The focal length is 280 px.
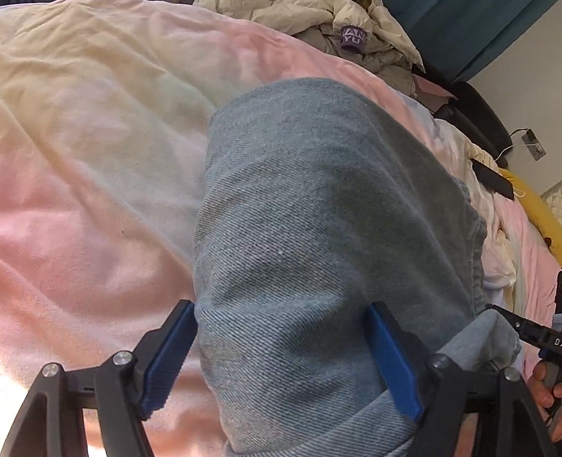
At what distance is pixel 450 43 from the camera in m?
1.120

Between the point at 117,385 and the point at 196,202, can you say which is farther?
the point at 196,202

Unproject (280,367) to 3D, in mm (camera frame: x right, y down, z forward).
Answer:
(0, 43, 78)

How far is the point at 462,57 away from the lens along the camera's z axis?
1.200m

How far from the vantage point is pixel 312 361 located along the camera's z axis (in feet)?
0.272

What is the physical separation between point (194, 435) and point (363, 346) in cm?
9.6

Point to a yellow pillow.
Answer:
(548, 222)

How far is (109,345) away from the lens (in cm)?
10.5

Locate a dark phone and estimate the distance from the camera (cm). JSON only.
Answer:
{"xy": [494, 180], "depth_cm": 53.5}

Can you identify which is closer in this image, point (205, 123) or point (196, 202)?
point (196, 202)

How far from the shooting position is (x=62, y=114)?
0.136 m

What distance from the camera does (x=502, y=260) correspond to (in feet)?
1.260

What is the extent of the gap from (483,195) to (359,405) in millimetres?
650

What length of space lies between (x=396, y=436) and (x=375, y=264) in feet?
0.252

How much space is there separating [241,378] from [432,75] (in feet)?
5.885

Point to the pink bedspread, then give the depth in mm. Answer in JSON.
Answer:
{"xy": [56, 151], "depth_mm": 129}

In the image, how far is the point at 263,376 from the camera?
0.077 m

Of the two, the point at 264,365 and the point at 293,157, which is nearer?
the point at 264,365

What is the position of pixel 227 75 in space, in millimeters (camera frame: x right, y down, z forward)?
(-50, -146, 229)

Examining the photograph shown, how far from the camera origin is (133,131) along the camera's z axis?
16.6 centimetres
